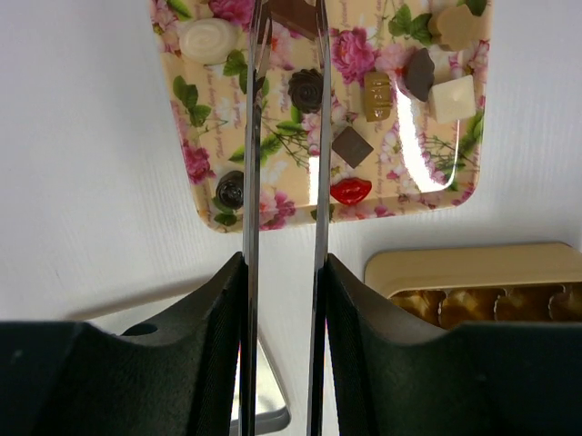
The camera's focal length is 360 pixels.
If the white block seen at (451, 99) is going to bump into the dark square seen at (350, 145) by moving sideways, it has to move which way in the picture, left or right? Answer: left
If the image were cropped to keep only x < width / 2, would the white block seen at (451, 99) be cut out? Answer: yes
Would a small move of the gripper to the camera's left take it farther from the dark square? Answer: yes
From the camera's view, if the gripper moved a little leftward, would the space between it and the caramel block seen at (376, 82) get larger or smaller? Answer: larger
